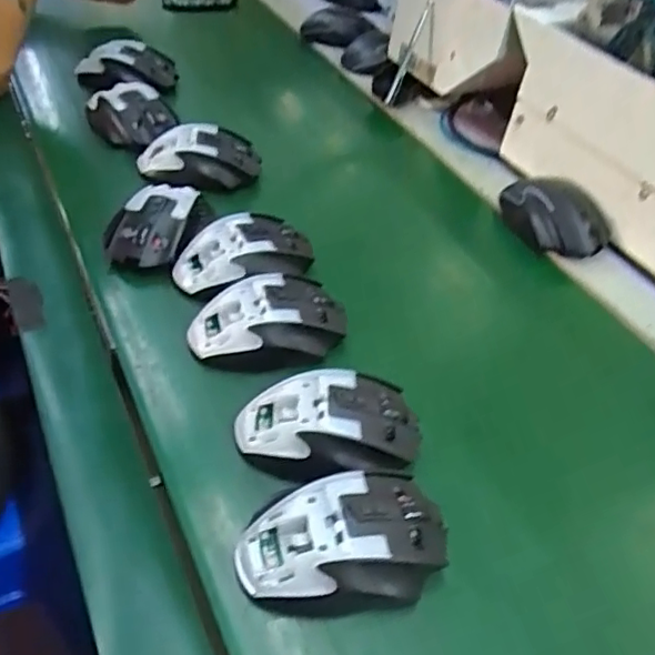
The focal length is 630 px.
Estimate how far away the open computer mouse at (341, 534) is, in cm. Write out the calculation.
Endpoints: (234, 558), (446, 530)
Physical size ≈ 11.9 cm
Apparent size = sqrt((446 - 234)^2 + (558 - 530)^2) = 214 px
Distance from the camera = focal length * physical size / apparent size = 630 * 11.9 / 214 = 35.0 cm
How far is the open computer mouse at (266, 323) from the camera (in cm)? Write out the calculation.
Endpoints: (188, 328), (347, 324)
Physical size ≈ 11.9 cm
Apparent size = sqrt((347 - 188)^2 + (328 - 324)^2) = 159 px
Distance from the camera = focal length * physical size / apparent size = 630 * 11.9 / 159 = 47.2 cm
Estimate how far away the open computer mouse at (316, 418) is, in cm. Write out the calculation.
Endpoints: (234, 438), (416, 418)
Physical size ≈ 11.7 cm
Apparent size = sqrt((416 - 234)^2 + (438 - 418)^2) = 183 px
Distance from the camera = focal length * physical size / apparent size = 630 * 11.7 / 183 = 40.3 cm
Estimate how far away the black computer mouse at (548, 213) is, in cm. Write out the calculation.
Endpoints: (501, 217), (605, 217)
Physical size ≈ 10.0 cm
Apparent size = 605 - 501 = 104 px
Distance from the camera = focal length * physical size / apparent size = 630 * 10.0 / 104 = 60.6 cm
